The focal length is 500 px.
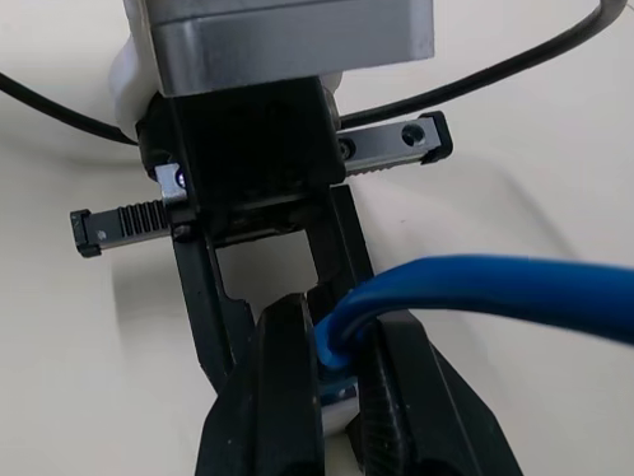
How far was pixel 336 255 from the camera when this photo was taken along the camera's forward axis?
125 millimetres

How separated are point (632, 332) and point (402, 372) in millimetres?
31

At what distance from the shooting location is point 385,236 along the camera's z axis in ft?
0.640

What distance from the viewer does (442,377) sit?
70 millimetres

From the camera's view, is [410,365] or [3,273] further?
[3,273]

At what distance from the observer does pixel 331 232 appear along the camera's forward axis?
126 mm

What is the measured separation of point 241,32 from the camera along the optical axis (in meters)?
0.075

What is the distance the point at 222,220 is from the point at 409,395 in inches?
2.63

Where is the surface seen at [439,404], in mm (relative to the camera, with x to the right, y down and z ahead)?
(16, 22, 66)

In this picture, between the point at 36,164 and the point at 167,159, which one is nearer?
the point at 167,159

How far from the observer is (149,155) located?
11.9 centimetres

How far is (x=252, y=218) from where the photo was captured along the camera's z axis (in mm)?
124

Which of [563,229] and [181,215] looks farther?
[563,229]

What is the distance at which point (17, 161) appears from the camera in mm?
192

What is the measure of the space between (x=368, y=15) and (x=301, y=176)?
0.045m

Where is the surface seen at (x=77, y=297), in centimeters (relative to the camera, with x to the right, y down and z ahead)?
(-8.1, 2.0, 16.2)

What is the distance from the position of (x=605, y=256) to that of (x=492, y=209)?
46mm

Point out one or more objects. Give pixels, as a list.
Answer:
- blue cable [539,294]
